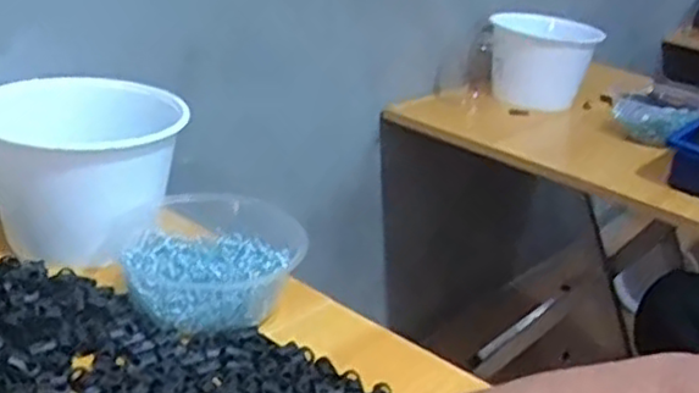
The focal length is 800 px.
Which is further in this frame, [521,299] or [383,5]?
[521,299]

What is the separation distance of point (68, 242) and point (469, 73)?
0.750m

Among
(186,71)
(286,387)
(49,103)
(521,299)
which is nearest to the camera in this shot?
(286,387)

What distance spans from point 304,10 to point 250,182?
22.5 cm

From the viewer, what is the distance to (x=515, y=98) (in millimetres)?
1240

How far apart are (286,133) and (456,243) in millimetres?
699

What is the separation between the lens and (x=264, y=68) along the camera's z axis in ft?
3.037

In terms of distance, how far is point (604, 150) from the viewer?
1.097m

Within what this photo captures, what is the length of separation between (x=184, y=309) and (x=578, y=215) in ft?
3.357

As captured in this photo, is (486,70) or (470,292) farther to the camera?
(470,292)

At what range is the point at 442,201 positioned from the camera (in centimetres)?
153.1

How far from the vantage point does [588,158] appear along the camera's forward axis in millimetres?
1097

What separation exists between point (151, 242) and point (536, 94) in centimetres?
76.7

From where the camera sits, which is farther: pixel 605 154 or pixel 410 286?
pixel 410 286

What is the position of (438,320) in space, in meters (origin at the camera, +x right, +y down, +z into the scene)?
(0.195, 0.271, 1.749)

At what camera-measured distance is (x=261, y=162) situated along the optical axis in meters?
0.999

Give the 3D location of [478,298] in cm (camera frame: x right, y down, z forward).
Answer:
(27.3, 21.5, 168.8)

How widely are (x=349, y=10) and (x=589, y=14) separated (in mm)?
1527

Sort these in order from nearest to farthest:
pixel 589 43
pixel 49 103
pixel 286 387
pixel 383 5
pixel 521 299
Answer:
1. pixel 286 387
2. pixel 49 103
3. pixel 383 5
4. pixel 589 43
5. pixel 521 299

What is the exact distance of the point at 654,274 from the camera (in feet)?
4.268

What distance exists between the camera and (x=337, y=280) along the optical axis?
114.5 cm

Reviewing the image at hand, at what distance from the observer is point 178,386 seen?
1.623ft

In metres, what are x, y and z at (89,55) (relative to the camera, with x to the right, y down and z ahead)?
(-0.240, -0.130, 0.735)
